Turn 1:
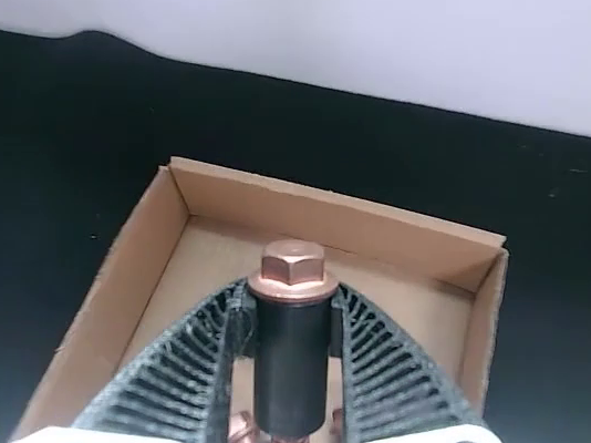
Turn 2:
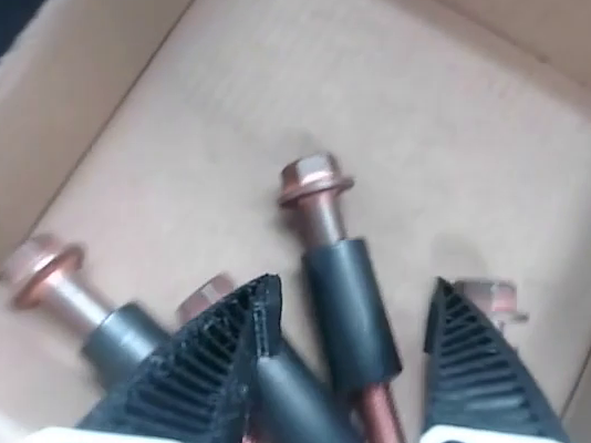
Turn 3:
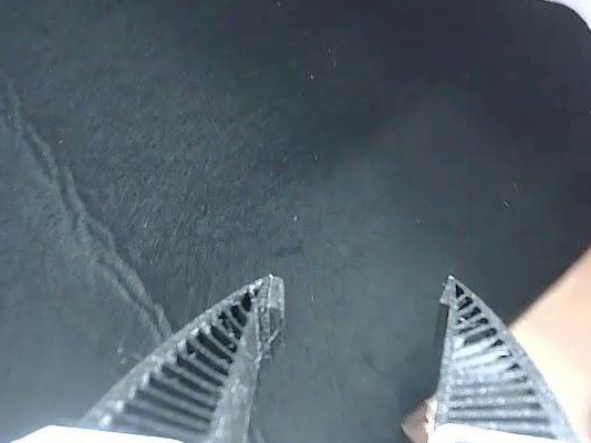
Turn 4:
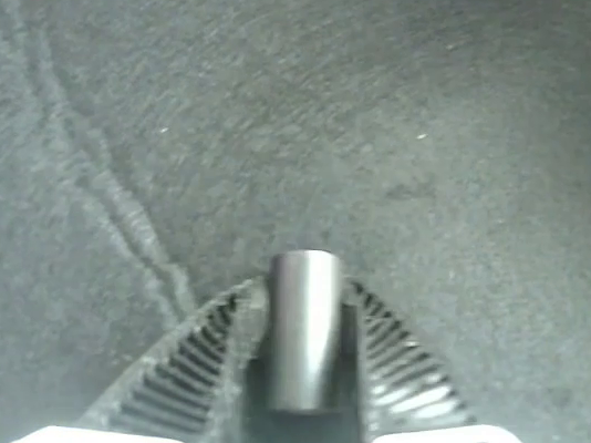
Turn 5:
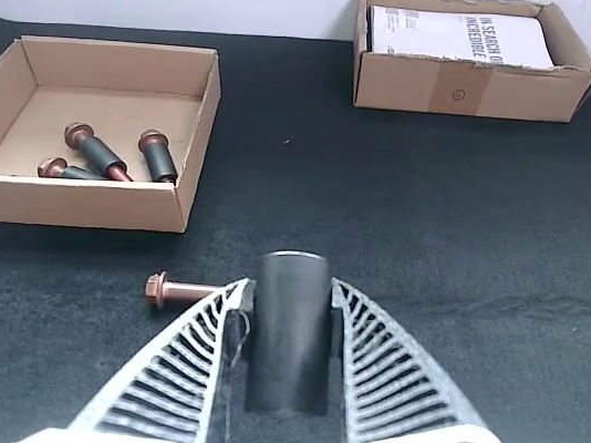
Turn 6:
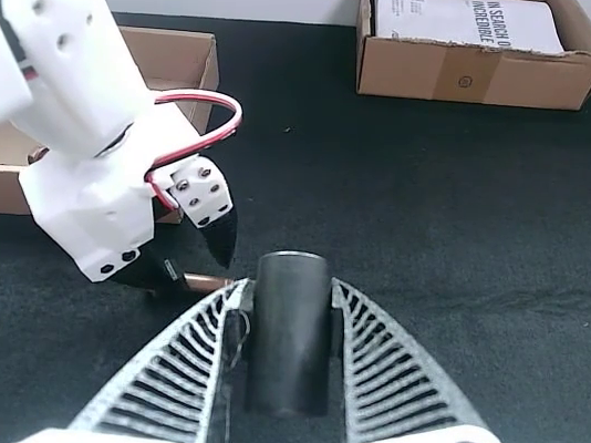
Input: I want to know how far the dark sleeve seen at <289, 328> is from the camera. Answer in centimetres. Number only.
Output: 12.1
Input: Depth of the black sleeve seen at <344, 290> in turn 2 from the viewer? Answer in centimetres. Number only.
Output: 12.4
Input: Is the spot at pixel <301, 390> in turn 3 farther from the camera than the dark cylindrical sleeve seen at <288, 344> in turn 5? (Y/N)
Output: Y
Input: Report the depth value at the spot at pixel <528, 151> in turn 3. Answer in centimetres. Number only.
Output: 27.3
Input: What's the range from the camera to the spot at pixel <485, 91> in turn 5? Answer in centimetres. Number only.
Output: 40.4
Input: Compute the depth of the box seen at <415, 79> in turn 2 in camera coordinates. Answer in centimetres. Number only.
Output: 14.5
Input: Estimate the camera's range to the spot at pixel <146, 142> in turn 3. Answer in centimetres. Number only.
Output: 26.3
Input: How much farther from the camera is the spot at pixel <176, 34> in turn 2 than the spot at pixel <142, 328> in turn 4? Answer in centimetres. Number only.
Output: 3.1
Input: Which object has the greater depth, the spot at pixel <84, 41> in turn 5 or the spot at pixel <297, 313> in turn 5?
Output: spot at pixel <84, 41> in turn 5
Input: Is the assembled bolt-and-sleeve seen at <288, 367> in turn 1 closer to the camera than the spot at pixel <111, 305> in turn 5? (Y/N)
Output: Y
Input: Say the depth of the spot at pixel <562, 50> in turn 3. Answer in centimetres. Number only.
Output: 30.7
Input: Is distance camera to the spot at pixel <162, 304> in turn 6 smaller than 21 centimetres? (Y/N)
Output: N
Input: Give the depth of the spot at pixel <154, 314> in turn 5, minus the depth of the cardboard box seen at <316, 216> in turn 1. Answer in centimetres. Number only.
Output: 5.3
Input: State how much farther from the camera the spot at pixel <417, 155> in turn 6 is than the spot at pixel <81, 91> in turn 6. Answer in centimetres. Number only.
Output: 20.6
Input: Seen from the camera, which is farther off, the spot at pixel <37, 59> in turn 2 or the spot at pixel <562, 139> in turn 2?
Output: spot at pixel <562, 139> in turn 2
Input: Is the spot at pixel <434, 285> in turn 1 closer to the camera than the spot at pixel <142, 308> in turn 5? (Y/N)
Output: Y
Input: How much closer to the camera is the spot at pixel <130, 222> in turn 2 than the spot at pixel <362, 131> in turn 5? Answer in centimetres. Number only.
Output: 26.7
